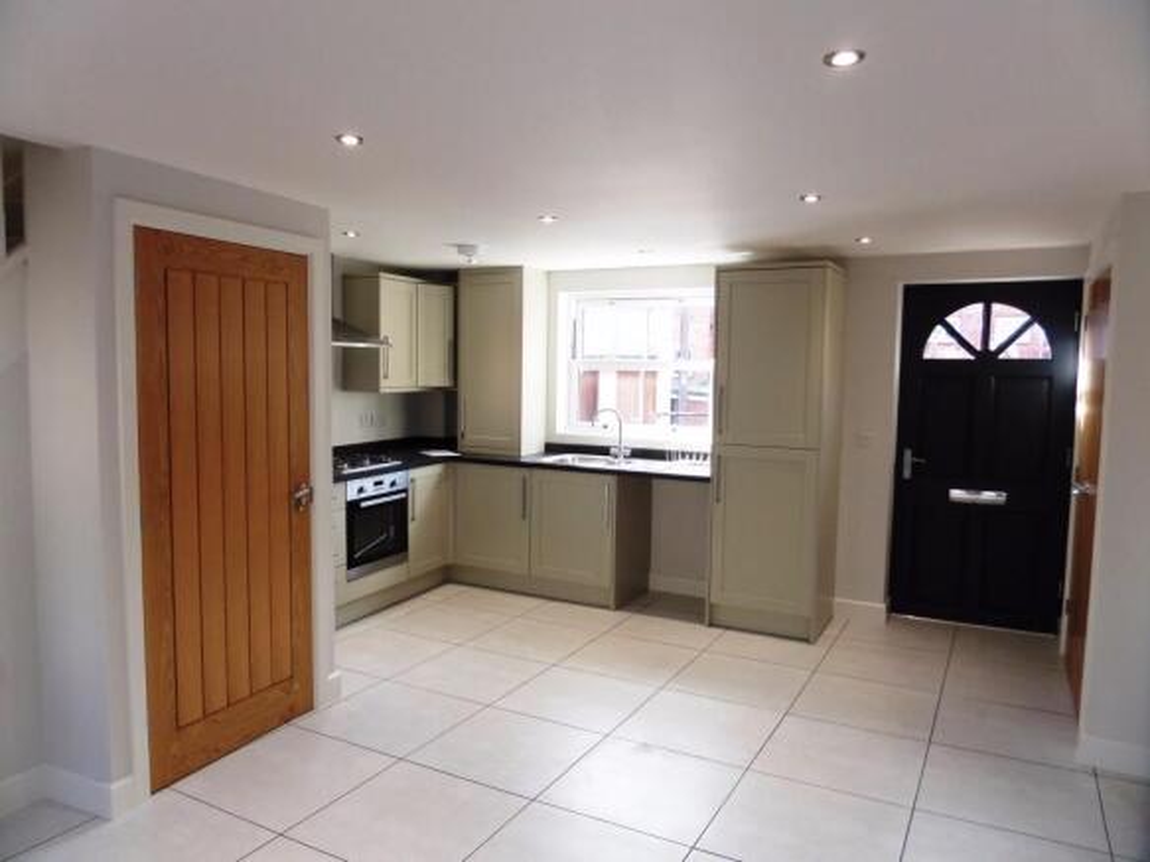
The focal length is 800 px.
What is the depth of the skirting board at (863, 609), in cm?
491.5
